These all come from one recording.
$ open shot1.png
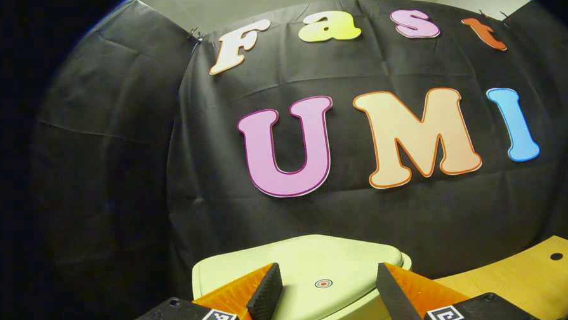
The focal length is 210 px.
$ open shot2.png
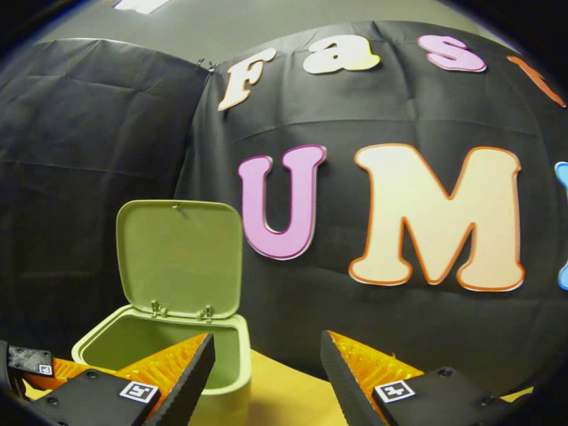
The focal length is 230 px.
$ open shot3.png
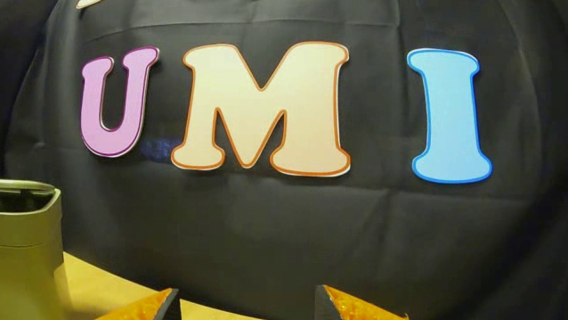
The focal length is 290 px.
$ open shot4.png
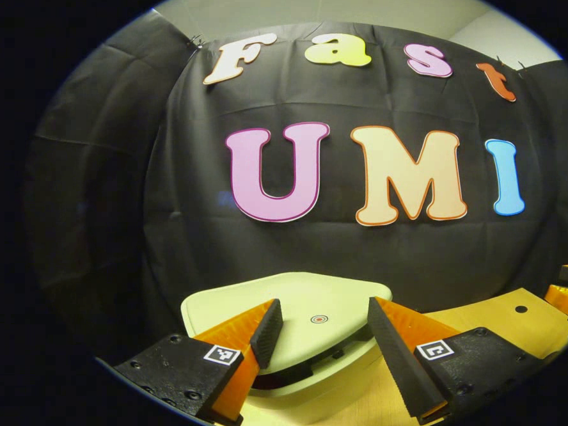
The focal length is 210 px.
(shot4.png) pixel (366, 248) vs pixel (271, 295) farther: pixel (366, 248)
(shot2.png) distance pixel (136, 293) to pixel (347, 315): 41.2 cm
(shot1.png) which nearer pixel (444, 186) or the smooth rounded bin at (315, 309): the smooth rounded bin at (315, 309)
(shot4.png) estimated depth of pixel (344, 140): 48.5 cm
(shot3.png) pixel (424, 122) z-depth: 49.3 cm
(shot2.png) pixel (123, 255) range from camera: 25.5 cm
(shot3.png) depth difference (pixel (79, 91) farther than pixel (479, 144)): 17.9 cm
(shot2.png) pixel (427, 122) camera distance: 38.7 cm
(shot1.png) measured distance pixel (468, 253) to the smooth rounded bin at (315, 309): 57.7 cm
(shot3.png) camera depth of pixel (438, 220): 47.6 cm
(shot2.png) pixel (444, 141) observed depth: 36.1 cm
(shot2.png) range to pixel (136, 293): 26.2 cm
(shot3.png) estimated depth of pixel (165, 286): 57.8 cm
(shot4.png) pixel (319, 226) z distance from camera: 52.0 cm
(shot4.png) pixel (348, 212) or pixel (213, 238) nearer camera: pixel (348, 212)
